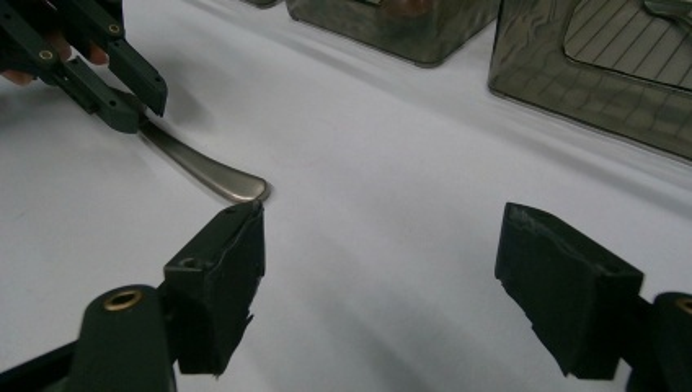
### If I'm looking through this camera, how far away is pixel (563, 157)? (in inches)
6.3 inches

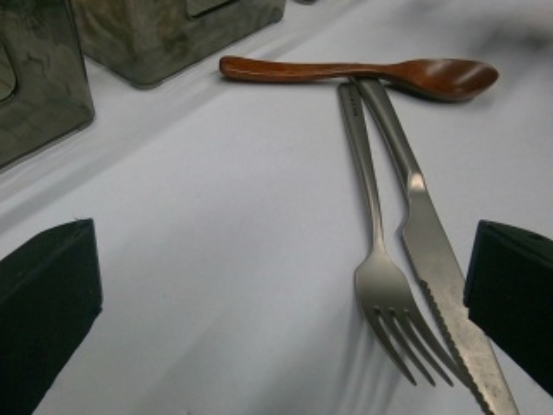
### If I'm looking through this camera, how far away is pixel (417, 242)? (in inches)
6.9 inches

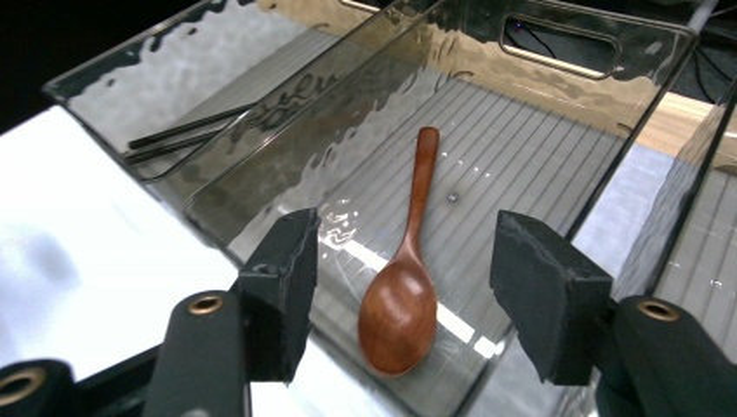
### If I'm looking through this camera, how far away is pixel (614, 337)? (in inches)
2.6 inches

